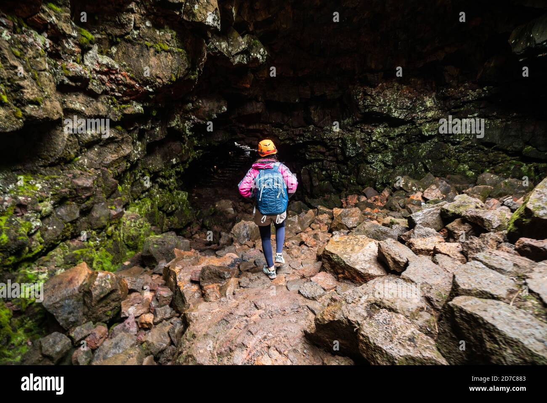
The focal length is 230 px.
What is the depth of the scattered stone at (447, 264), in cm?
278.3
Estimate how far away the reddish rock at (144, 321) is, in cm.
339.3
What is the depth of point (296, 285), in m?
3.602
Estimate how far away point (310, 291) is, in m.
3.273
